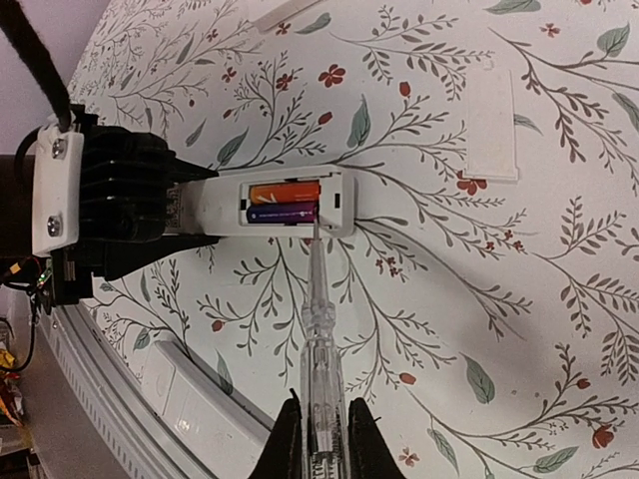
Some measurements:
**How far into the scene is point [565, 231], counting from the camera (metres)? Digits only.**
0.126

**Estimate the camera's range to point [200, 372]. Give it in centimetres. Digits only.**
20.8

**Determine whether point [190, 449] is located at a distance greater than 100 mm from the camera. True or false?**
True.

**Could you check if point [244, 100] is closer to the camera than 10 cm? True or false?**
False.

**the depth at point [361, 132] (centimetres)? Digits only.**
17.8

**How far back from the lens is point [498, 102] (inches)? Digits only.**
5.7

